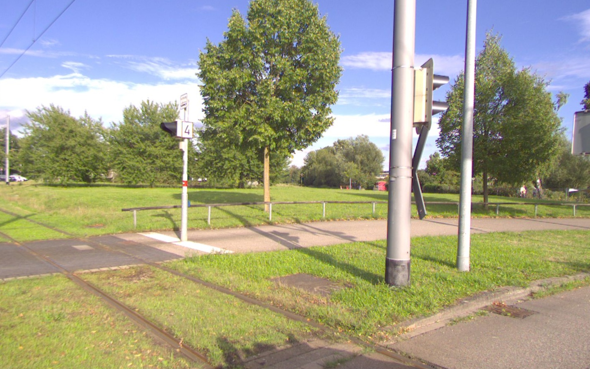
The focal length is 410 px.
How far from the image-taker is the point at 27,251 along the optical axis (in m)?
8.09

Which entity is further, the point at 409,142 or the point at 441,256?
the point at 441,256

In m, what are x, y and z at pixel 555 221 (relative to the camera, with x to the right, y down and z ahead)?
(10.51, 1.44, 17.35)

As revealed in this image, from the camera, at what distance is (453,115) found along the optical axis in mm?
21020

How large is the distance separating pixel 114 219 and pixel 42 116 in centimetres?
3565

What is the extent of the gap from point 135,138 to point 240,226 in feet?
103

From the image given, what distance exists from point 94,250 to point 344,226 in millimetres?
7613

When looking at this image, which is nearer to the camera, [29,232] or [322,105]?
[29,232]

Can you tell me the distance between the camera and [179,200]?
822 inches

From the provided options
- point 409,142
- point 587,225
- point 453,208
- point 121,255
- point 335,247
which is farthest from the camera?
point 453,208

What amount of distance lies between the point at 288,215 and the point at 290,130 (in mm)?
4259

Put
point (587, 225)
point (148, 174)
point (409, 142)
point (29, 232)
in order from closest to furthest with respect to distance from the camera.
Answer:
point (409, 142), point (29, 232), point (587, 225), point (148, 174)

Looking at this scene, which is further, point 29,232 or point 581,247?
point 29,232

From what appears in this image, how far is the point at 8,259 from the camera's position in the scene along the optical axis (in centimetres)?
720

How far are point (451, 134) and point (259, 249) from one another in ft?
56.0

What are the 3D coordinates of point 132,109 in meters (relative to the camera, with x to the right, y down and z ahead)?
(-18.17, -8.07, 44.67)

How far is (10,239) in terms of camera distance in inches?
375

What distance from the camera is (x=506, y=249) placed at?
940 centimetres

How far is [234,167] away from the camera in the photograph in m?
42.0

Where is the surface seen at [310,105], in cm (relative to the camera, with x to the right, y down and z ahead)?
(56, -284, 1538)

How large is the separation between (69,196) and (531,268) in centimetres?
2373

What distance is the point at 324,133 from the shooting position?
1592cm

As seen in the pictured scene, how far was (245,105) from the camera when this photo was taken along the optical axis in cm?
1653
